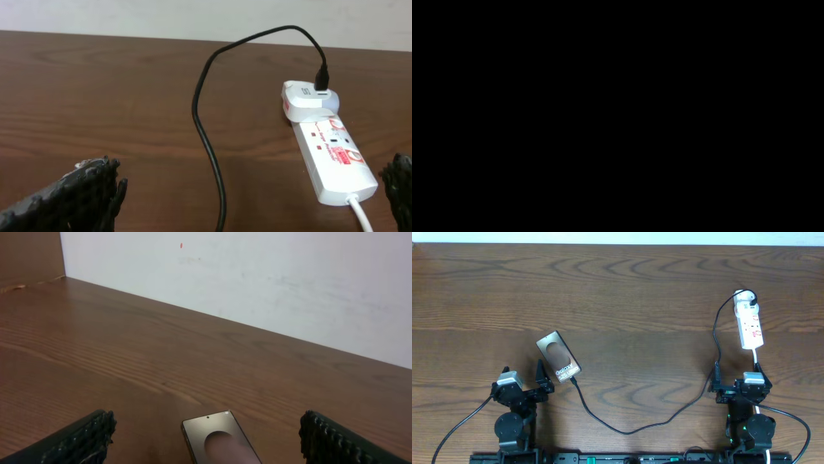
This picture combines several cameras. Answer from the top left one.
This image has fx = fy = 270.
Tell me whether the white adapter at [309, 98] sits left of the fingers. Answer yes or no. no
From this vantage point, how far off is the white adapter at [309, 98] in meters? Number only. 0.340
